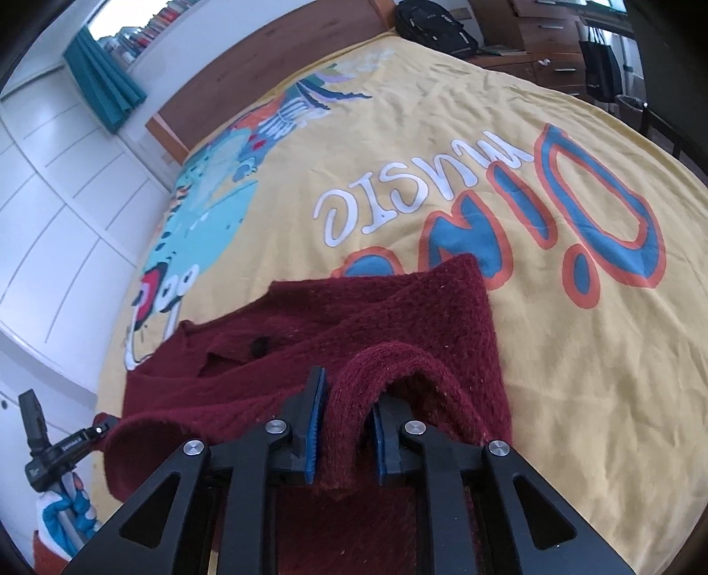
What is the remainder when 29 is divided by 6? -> The remainder is 5.
At what distance from the camera does the point at 206,372 appear, in centimetres? Just the number. -> 25.7
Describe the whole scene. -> A gripper is holding up part of a dark red garment lying on a bed with a yellow printed cover. Another gripper at the left is near the garment's edge. Behind the bed there are a wooden headboard, a teal curtain, a row of books and a dark backpack.
Is the point at 213,187 nearer the camera than the sweater located at 376,319, or is it the reverse? -> sweater located at 376,319
What distance separates the point at 348,454 from the camera, in centimetres? Just the number. -> 8.1
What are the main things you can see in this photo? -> A dark red garment, a yellow bedspread, gripper jaws, a teal curtain, a backpack, books and drawers
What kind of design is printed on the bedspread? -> Colourful cartoon artwork with large lettering
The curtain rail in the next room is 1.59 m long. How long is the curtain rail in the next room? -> 1.59 m
What depth would a depth sensor at the camera report for the point at 162,267, in centimetres? Just the number. -> 57.2
